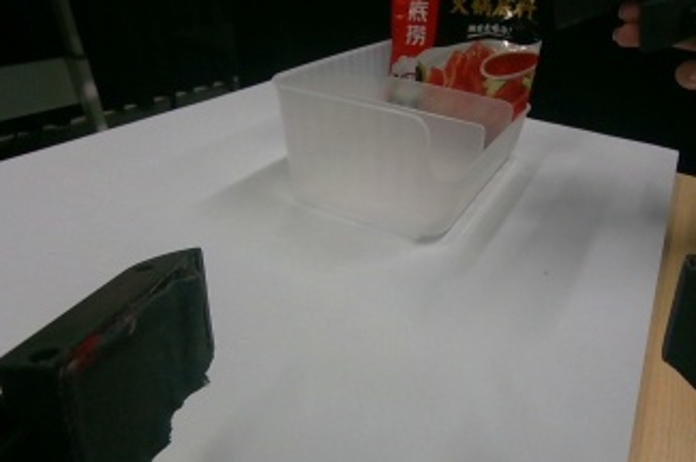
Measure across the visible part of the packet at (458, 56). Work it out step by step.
Real size ~ 13.6 cm
Edges: (392, 56), (538, 56)
Size in pixels = 538 - 392 = 146 px
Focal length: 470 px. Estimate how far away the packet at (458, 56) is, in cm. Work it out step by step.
Distance from the camera = focal length * real size / size in pixels = 470 * 13.6 / 146 = 43.8 cm
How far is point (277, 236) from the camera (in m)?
0.327
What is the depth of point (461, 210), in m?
0.358
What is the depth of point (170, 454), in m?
0.192
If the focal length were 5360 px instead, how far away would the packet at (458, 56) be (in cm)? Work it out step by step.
Distance from the camera = focal length * real size / size in pixels = 5360 * 13.6 / 146 = 499.3 cm
